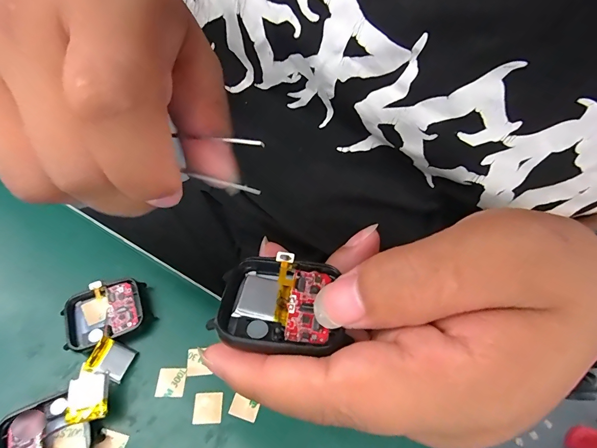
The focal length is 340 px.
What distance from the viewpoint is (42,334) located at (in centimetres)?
20.8

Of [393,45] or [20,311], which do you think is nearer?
[393,45]

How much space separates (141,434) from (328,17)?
0.242m

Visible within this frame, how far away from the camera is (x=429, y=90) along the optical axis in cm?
17.2

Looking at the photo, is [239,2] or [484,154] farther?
[239,2]

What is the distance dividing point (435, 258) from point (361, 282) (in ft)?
0.076

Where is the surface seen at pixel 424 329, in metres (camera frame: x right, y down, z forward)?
(0.037, 0.031, 0.101)

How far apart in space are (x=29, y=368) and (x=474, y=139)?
27.8 cm

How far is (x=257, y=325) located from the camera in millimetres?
115

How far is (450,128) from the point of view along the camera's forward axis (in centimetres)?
17.9

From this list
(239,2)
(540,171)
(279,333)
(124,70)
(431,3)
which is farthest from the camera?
(239,2)

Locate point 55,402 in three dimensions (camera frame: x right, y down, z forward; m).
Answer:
(-0.128, 0.094, 0.181)

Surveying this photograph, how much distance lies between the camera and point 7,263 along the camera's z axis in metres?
0.233

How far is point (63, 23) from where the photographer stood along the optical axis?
94 millimetres

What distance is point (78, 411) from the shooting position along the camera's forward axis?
175mm

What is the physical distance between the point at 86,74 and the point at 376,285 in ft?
0.305

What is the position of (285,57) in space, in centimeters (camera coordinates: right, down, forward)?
(-0.8, -10.5, 21.5)

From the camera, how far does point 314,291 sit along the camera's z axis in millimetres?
127

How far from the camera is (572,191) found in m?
0.181

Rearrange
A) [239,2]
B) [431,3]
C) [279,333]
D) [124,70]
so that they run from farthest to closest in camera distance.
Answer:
[239,2] > [431,3] > [279,333] > [124,70]

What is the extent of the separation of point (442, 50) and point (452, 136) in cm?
4.4

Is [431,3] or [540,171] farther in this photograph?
[540,171]

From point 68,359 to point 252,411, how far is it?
0.113 meters
